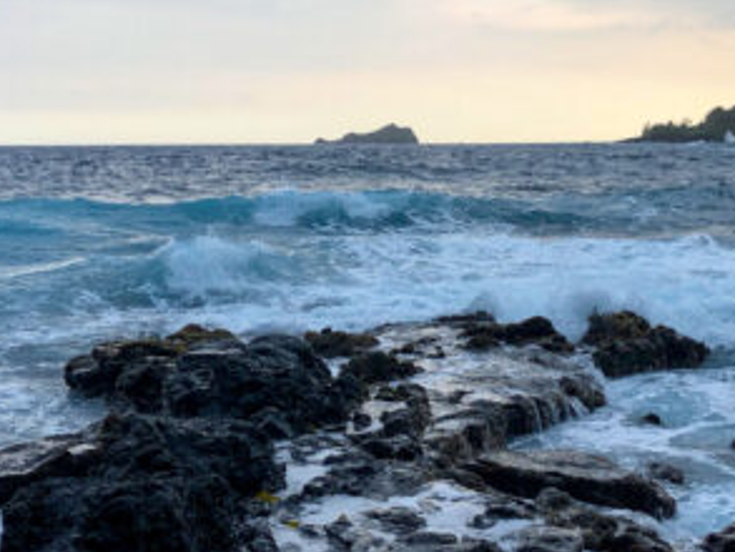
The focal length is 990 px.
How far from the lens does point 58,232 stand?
71.7ft

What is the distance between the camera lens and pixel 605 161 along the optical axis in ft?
194

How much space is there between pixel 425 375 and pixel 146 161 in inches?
2108

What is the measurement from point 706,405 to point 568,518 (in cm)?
390

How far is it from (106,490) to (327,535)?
1270 millimetres

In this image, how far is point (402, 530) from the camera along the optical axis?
4.98m

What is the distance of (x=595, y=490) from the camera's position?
19.8ft

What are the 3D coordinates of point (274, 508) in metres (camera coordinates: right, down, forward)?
(-0.48, 1.22, 5.31)

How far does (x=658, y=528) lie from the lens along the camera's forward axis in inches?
228

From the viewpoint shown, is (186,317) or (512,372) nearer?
(512,372)

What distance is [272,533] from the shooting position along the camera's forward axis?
4921 mm

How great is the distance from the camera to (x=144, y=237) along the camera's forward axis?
2153 centimetres

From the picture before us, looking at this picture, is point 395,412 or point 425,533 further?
point 395,412

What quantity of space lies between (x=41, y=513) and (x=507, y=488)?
3115mm

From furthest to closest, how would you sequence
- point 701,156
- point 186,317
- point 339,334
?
1. point 701,156
2. point 186,317
3. point 339,334

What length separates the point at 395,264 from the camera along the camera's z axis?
57.0 feet

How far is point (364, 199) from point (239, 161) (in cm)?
3332

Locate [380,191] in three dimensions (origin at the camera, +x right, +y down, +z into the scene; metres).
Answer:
(0.38, -2.41, 28.49)

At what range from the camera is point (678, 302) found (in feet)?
41.5

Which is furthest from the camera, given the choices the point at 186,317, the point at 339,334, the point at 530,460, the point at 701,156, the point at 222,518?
the point at 701,156

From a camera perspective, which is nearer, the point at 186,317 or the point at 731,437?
the point at 731,437

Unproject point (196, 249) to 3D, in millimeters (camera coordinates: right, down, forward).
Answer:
(-2697, -424, 16170)

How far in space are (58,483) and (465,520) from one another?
81.8 inches
